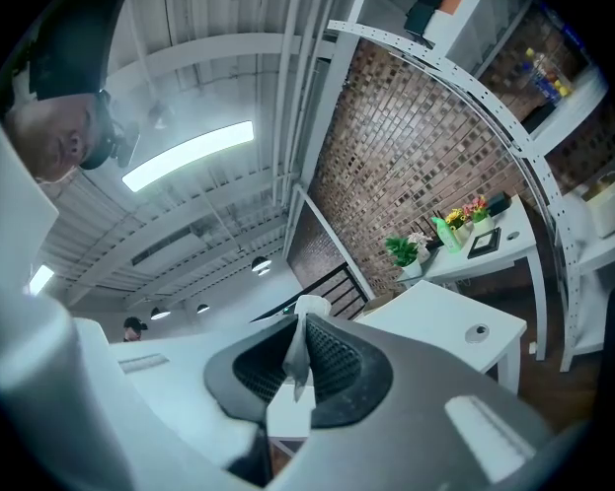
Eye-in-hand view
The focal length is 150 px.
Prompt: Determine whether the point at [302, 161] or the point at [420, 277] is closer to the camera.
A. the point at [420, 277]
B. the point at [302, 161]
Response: A

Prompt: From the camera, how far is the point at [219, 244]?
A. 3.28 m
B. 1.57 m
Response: A

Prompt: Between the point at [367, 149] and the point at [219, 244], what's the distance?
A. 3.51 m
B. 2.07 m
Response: A

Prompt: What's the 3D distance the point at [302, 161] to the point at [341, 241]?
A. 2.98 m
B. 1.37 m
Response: B

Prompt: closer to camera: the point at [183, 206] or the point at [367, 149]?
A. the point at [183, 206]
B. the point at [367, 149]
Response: B

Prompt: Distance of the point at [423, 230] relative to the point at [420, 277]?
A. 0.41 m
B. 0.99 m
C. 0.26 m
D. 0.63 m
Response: D

